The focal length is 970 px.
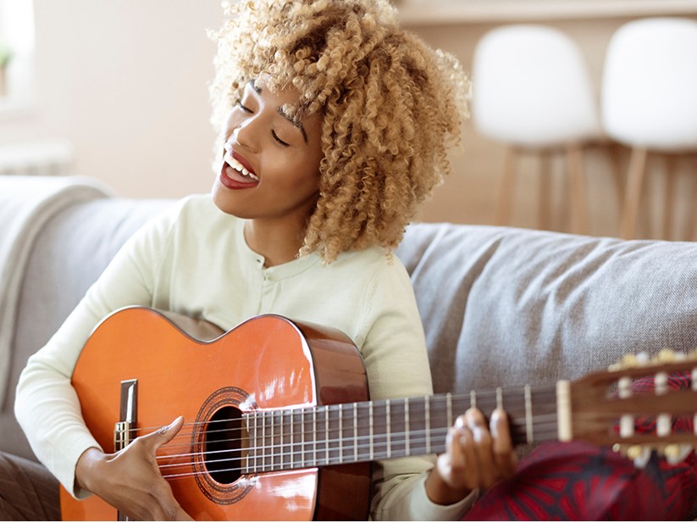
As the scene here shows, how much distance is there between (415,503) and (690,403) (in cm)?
40

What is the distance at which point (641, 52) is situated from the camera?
325 centimetres

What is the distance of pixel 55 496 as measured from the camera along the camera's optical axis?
1586mm

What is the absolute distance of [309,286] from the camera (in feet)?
4.41

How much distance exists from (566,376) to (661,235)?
262 centimetres

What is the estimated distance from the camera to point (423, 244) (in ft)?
5.19

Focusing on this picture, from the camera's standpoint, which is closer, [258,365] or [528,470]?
[528,470]

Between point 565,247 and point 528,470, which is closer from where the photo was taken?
point 528,470

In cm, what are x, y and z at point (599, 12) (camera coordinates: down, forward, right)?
(-94, 363, 94)

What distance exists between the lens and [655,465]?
0.97 meters

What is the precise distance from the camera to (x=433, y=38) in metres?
4.14

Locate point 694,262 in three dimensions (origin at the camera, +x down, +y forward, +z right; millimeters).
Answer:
(1, 1280, 460)

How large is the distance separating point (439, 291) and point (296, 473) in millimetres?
465

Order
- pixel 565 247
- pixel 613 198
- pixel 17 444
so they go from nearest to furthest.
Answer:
1. pixel 565 247
2. pixel 17 444
3. pixel 613 198

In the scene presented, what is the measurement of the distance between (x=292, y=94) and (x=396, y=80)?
0.14 m

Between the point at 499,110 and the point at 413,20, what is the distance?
26.4 inches

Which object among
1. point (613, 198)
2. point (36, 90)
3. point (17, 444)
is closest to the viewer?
point (17, 444)

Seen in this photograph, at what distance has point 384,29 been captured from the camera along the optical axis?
4.30ft

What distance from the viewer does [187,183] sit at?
3566 millimetres

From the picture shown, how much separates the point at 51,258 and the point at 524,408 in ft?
3.78

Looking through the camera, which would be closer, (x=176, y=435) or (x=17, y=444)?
(x=176, y=435)

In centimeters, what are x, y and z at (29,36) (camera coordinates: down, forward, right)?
(-74, 320, -105)

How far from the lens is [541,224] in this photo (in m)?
4.09
